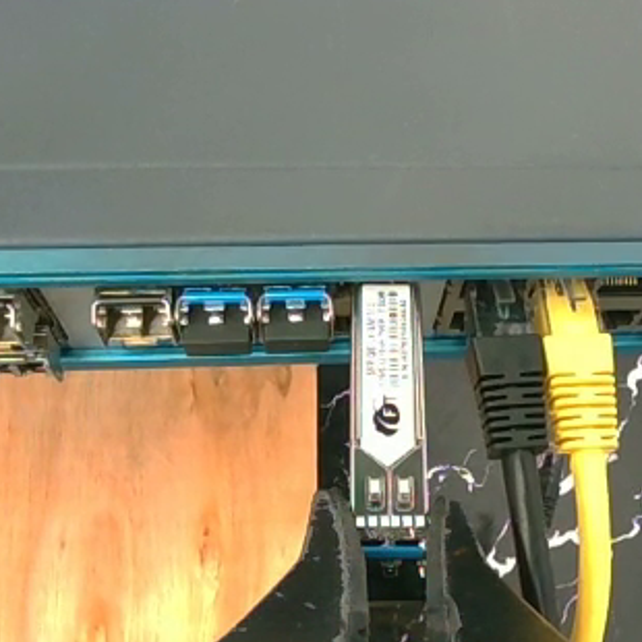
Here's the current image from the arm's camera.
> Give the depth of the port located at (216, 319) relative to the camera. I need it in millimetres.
Around 146 millimeters.
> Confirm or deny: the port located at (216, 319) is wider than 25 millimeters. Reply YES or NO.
NO.
